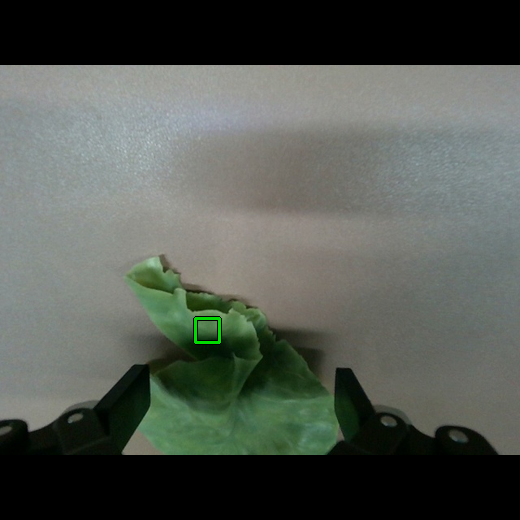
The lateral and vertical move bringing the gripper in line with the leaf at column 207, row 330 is 1.4 centimeters left and 3.5 centimeters up.
